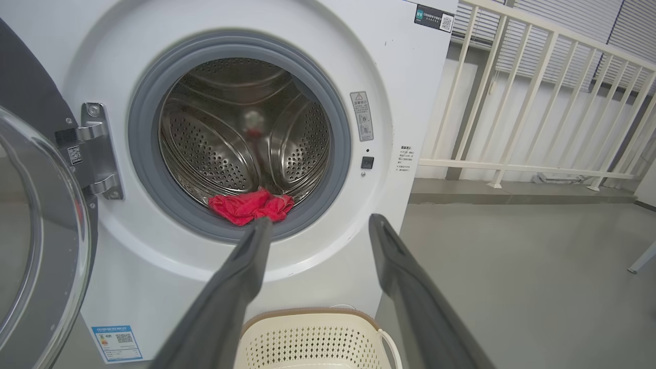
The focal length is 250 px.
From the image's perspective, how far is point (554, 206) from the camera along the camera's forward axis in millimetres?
1704

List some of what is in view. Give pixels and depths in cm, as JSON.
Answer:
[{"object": "railing", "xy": [512, 168], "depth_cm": 172.4}]

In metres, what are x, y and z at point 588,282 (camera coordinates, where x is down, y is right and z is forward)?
(0.344, 1.060, 0.974)

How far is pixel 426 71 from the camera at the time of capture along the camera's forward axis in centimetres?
39.1

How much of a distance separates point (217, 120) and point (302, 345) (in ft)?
2.04

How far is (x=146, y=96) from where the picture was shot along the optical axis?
329 mm

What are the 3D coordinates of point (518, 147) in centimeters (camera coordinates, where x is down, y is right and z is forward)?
(-35.1, 132.3, 171.7)

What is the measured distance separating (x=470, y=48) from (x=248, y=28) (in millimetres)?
1579

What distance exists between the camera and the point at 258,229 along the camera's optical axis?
3.73 inches

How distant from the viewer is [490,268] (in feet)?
3.30

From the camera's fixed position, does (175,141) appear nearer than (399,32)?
No

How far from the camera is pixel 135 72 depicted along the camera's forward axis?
0.32 meters

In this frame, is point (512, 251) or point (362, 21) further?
point (512, 251)

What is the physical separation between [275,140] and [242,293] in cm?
70.7

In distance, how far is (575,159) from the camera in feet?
6.07

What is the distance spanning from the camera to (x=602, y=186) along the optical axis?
1989mm

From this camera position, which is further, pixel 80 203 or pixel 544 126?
pixel 544 126

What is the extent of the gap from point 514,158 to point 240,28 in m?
2.02
